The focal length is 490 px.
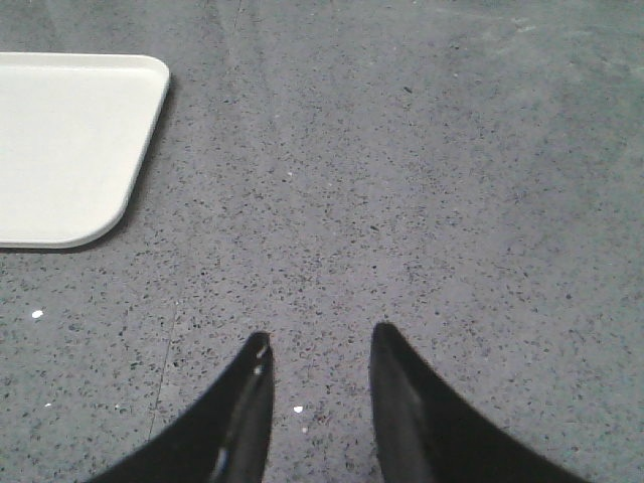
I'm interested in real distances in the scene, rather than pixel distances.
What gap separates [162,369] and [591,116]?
0.39 meters

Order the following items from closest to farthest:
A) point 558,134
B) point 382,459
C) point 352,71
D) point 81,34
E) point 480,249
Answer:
point 382,459 → point 480,249 → point 558,134 → point 352,71 → point 81,34

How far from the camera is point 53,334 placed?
27.8 centimetres

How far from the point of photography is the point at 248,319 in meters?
0.29

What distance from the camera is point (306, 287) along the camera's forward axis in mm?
302

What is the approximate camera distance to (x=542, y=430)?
0.25 metres

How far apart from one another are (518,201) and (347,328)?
164 mm

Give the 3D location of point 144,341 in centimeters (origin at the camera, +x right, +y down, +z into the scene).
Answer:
(-9.7, 6.2, 27.6)

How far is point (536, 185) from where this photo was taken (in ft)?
1.20

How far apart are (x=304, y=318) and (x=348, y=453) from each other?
77 mm

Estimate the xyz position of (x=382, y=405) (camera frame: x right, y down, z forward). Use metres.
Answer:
(0.013, 0.034, 0.098)

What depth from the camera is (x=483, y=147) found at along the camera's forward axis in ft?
1.30

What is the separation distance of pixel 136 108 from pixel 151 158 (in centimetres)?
6.5

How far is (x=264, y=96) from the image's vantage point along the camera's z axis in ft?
1.44

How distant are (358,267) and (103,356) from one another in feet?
0.51

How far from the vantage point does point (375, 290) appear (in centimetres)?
30.2

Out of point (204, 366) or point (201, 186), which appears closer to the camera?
point (204, 366)

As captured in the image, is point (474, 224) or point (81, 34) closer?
point (474, 224)

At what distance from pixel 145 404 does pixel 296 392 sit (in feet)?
0.25

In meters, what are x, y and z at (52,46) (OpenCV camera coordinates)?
(-0.257, -0.177, 0.484)

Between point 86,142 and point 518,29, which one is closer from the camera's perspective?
point 86,142

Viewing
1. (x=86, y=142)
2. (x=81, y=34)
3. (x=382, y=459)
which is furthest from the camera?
(x=81, y=34)

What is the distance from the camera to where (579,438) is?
0.25 m
